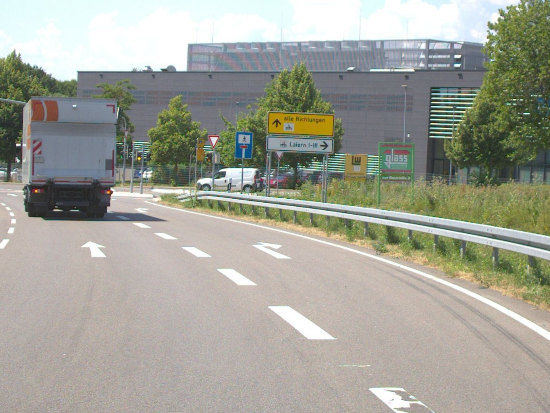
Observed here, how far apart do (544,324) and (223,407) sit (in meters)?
6.33

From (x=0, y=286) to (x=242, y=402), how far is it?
30.1ft

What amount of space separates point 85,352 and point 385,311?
15.6 ft

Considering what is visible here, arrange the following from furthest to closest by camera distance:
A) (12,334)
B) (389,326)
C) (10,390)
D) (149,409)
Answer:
(389,326), (12,334), (10,390), (149,409)

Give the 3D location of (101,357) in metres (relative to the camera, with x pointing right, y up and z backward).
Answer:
(-1.44, -1.24, -11.31)

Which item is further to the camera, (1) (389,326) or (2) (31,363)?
(1) (389,326)

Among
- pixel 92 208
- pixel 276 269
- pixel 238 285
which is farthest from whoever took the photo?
pixel 92 208

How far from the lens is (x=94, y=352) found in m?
11.4

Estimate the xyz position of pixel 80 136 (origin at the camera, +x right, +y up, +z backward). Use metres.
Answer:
(-5.69, 2.02, -39.71)

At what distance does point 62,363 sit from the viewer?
10.8 m

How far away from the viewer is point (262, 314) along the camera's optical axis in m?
14.8

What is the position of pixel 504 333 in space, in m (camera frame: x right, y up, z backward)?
(2.26, -1.24, -13.42)

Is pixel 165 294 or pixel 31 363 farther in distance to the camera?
pixel 165 294

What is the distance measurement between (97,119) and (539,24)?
509 inches

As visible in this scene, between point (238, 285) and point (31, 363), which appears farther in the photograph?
point (238, 285)

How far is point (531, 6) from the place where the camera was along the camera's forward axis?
35823mm

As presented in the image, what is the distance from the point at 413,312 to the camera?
1534 centimetres

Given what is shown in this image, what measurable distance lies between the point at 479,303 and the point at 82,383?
7667 millimetres

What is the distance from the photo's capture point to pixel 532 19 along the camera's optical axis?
35.3m

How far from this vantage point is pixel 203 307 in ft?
50.4

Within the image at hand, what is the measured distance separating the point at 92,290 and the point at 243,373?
7008 mm

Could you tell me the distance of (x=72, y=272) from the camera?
65.8 ft

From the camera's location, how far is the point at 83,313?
14486mm
